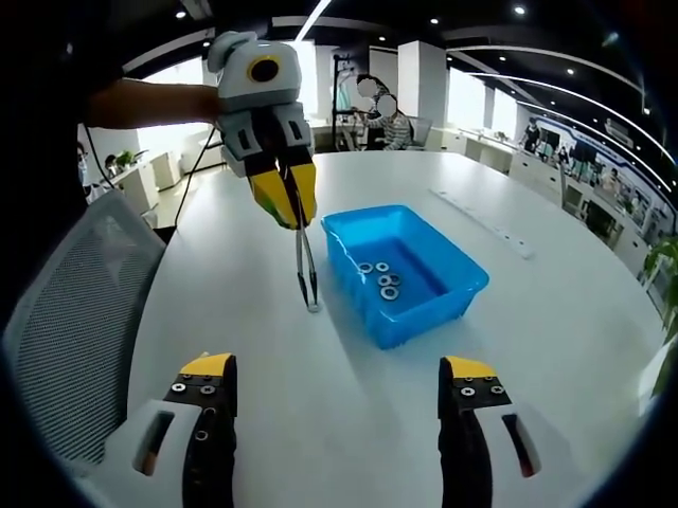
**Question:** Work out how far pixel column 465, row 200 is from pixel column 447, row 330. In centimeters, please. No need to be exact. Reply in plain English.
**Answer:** As the crow flies, pixel column 465, row 200 to pixel column 447, row 330 is 38cm.

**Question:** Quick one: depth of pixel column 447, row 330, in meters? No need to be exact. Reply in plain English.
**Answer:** Relative to the camera, pixel column 447, row 330 sits at a depth of 0.20m.

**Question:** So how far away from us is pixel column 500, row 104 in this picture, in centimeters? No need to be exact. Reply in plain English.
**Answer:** Pixel column 500, row 104 lies at roughly 340cm from the camera.

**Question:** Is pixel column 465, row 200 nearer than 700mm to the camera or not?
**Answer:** Yes

